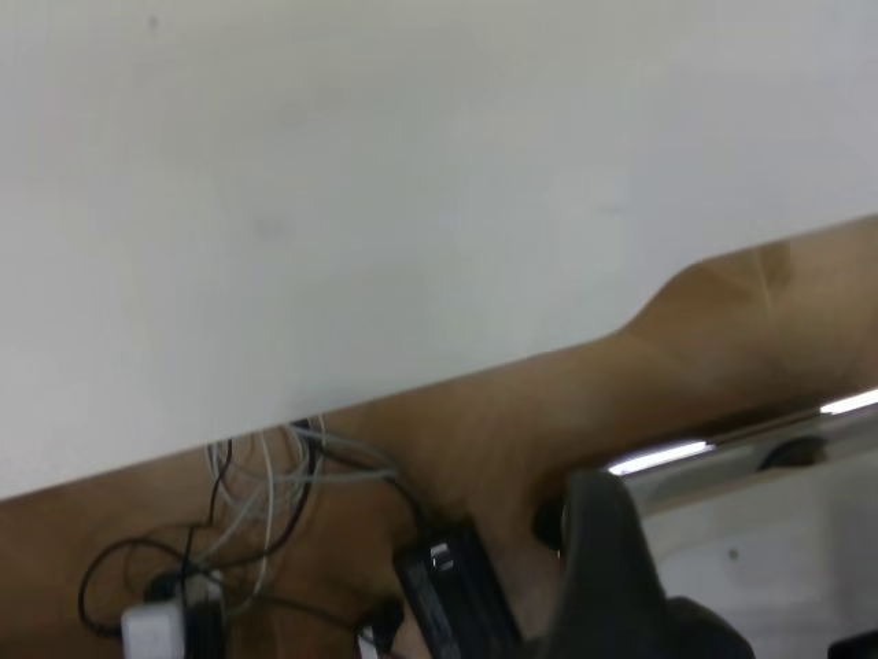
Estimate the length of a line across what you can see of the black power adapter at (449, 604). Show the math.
True size ≈ 11.8 cm
Edges: (415, 619), (499, 583)
Apparent size = sqrt((499 - 415)^2 + (619 - 583)^2) = 91 px
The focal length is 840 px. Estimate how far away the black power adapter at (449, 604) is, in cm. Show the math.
Distance from the camera = focal length * true size / apparent size = 840 * 11.8 / 91 = 108.9 cm
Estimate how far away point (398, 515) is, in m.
1.14
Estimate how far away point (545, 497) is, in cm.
114.4
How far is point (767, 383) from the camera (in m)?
1.16
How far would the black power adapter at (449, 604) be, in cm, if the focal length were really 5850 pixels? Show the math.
Distance from the camera = focal length * true size / apparent size = 5850 * 11.8 / 91 = 758.6 cm
